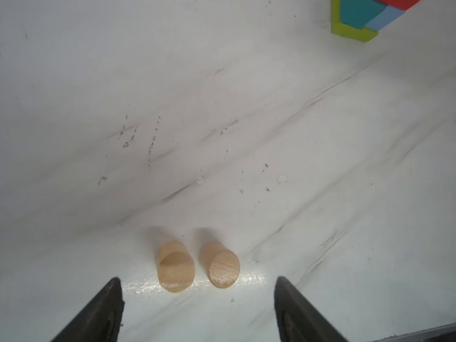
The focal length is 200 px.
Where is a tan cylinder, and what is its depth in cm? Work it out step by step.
Pixel: (175, 263)
Edge pixels: (157, 268), (194, 264)
Span in the image = √((194 − 157)² + (268 − 264)²) = 37 px
Real span ≈ 2.9 cm
Depth = focal length × real span / span in the image = 200 × 2.9 / 37 = 15.7 cm
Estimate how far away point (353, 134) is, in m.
0.256
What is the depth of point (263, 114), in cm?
22.2
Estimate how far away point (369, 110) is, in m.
0.267
